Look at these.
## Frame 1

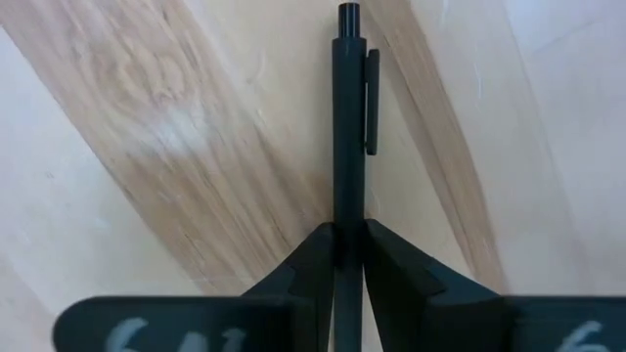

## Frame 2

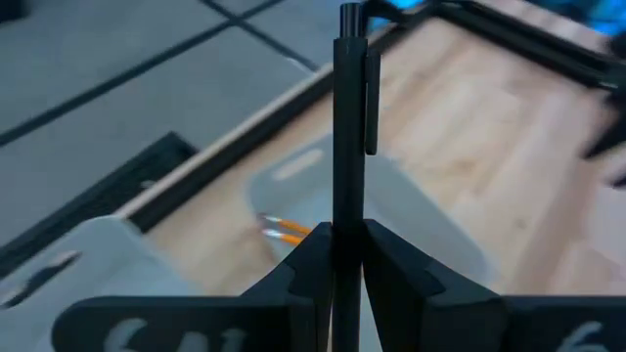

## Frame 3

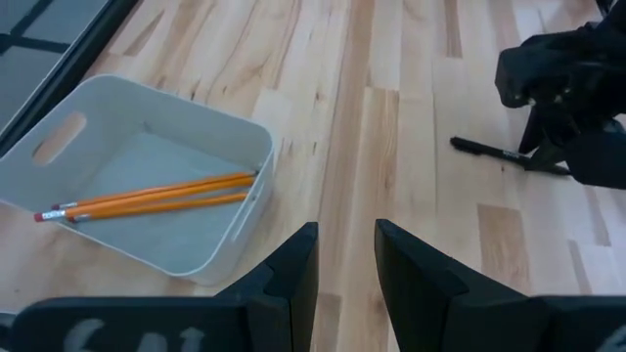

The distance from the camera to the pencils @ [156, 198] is 11.2 inches.
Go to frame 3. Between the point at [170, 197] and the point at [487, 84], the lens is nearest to the point at [170, 197].
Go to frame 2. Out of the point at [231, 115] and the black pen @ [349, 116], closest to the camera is the black pen @ [349, 116].
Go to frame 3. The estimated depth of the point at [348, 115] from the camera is 15.2 inches.
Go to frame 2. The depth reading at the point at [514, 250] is 13.8 inches.
